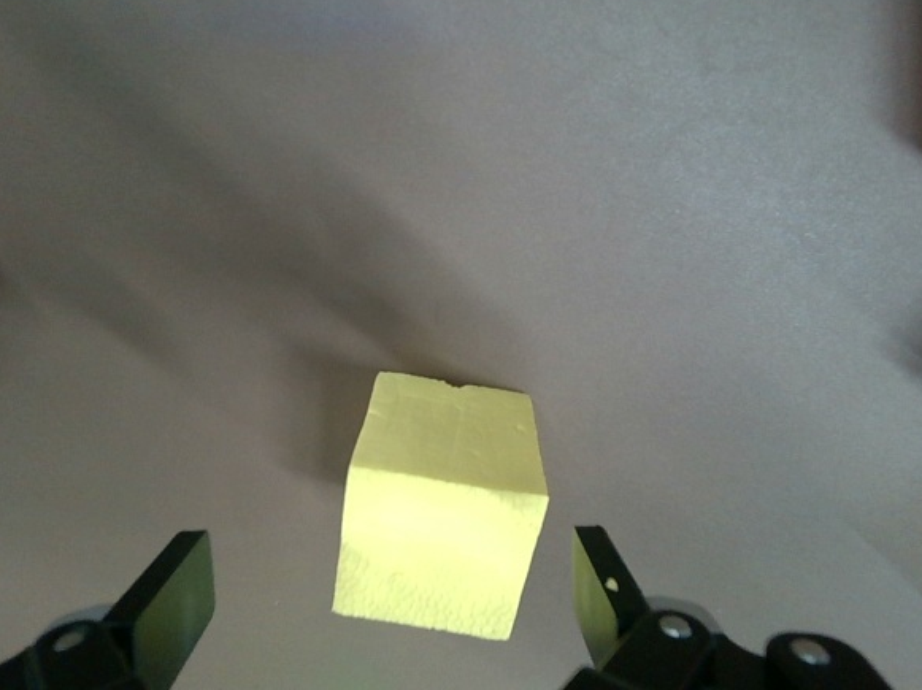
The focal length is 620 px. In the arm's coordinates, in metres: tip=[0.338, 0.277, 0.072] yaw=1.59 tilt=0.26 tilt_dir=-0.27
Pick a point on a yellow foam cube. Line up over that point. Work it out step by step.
Yellow foam cube: pixel (443, 503)
Where the gripper would land: (401, 489)
Gap right in the picture ≈ 0.012 m
Gap up in the picture ≈ -0.004 m
Picture right, in the arm's axes = (cos(yaw), sin(yaw)) = (cos(1.59), sin(1.59)) = (-0.019, 1.000)
Picture up, in the arm's axes = (-sin(yaw), cos(yaw)) = (-1.000, -0.019)
Move = gap right * picture right + gap up * picture up = 0.012 * (-0.019, 1.000) + (-0.004) * (-1.000, -0.019) = (0.004, 0.012) m
Goal = tip + move = (0.338, 0.277) + (0.004, 0.012) = (0.342, 0.289) m
Length of the move = sqrt(0.004^2 + 0.012^2) = 0.013 m
Already lined up (within 0.02 m)? 0.013 < 0.02, so yes
